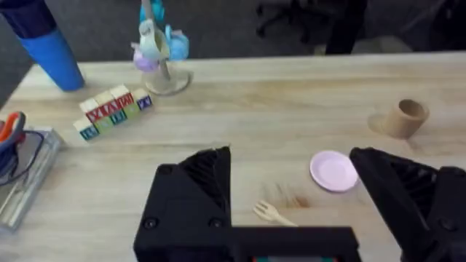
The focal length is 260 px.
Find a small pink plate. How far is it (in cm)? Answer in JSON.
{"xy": [333, 173], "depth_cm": 45.6}
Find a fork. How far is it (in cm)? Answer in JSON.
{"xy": [266, 211], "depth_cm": 42.2}
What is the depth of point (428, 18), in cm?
239.2
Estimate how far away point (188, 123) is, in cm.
54.2
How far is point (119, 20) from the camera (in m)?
2.597
